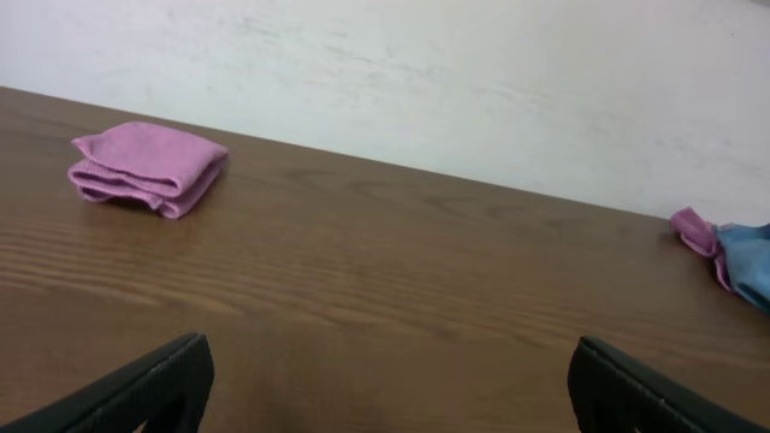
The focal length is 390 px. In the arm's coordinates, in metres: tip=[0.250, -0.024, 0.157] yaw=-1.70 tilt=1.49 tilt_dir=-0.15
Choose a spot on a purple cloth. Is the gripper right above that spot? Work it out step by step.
Purple cloth: pixel (150, 162)
Where the gripper would land: below the picture
Gap right in the picture ≈ -0.204 m
Gap up in the picture ≈ 0.279 m
Picture right, in the arm's axes = (cos(yaw), sin(yaw)) = (cos(-1.70), sin(-1.70)) = (-0.129, -0.992)
Picture up, in the arm's axes = (-sin(yaw), cos(yaw)) = (0.992, -0.129)
Move = gap right * picture right + gap up * picture up = -0.204 * (-0.129, -0.992) + 0.279 * (0.992, -0.129) = (0.303, 0.166) m
New position = tip + move = (0.250, -0.024) + (0.303, 0.166) = (0.553, 0.142) m
Distance to move = sqrt(0.303^2 + 0.166^2) = 0.345 m
Lined up (within 0.02 m)? 0.345 >= 0.02, so no
